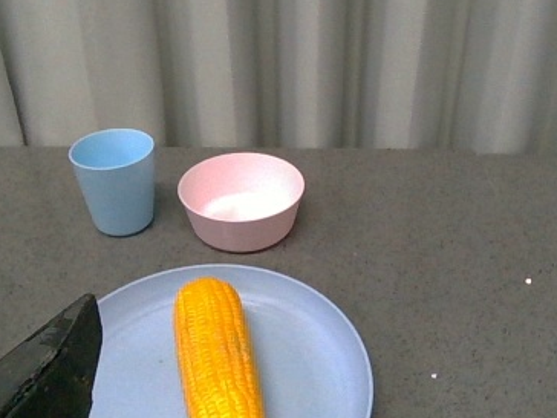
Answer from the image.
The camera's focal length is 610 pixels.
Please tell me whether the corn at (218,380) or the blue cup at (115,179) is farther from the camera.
blue cup

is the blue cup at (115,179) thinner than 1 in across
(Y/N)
N

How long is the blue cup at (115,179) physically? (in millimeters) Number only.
105

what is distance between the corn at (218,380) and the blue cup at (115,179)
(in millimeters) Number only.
231

